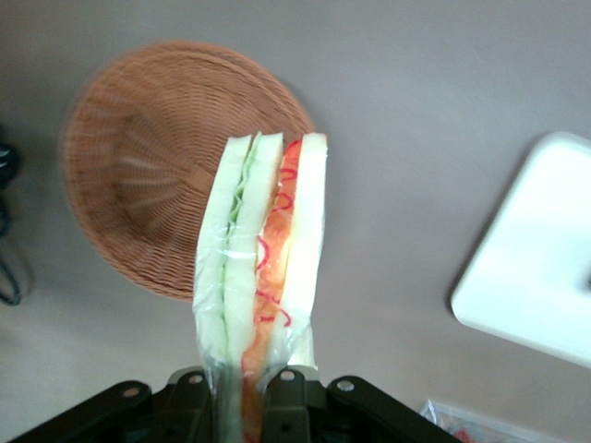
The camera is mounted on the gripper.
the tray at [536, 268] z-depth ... 48 centimetres
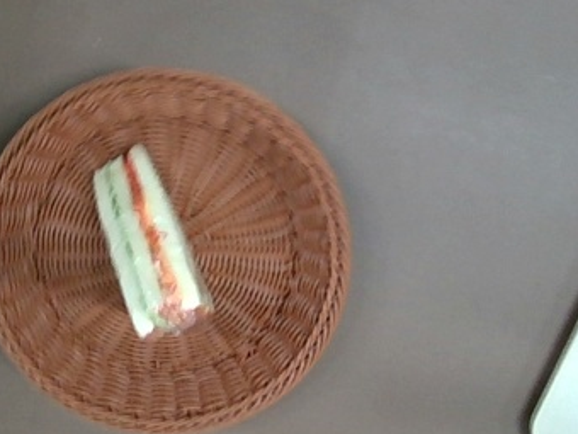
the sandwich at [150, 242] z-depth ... 47 centimetres
